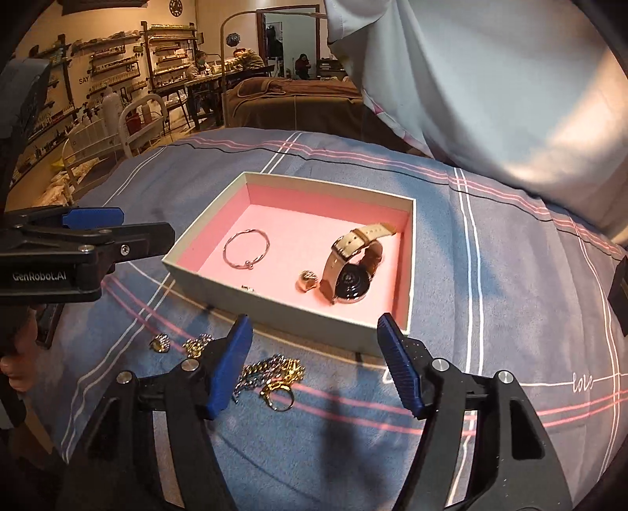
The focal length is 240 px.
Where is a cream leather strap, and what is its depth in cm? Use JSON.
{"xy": [360, 238], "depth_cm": 17.7}
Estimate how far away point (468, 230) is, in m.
0.268
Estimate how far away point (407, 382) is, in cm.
7.3
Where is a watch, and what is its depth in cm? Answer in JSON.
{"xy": [345, 281], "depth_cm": 20.9}
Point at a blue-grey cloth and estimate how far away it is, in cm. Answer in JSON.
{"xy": [513, 279], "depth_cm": 21.5}
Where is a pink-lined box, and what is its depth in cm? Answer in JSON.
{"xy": [302, 215], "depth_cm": 28.2}
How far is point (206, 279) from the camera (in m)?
0.165
